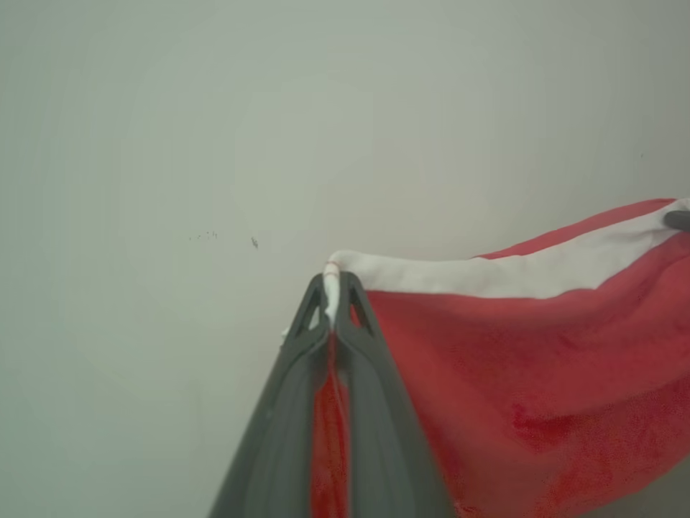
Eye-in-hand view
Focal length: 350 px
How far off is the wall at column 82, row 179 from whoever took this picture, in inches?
10.2 in
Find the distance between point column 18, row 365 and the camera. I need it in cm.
23.9 cm
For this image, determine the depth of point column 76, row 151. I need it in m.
0.254 m
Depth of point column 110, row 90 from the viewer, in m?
0.278 m
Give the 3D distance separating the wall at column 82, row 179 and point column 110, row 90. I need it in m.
0.081 m
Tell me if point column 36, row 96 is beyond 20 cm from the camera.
yep
